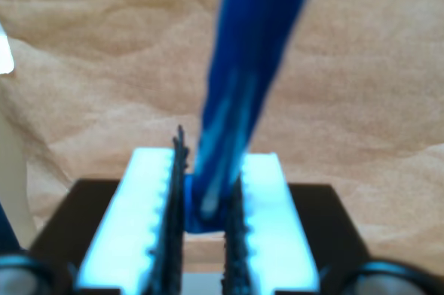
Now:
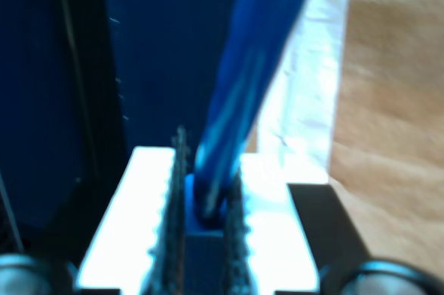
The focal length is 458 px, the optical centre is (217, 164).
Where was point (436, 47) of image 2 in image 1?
out of view
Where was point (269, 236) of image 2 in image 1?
moved
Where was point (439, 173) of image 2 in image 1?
[100, 4]
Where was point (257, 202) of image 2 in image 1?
moved
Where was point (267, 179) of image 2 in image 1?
moved
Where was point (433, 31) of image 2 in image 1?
out of view
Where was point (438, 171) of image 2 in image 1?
[97, 2]
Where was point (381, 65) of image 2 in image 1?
out of view
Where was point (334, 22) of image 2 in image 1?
out of view
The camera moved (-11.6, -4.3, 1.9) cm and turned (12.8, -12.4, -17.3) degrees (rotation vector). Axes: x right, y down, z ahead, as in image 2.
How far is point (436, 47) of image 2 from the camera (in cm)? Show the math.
Same point in image 1: out of view, so can't triangulate
Estimated depth ~ 23.1 cm
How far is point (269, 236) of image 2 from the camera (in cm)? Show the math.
Same point in image 1: it moved, so can't triangulate
Estimated depth ~ 7.6 cm
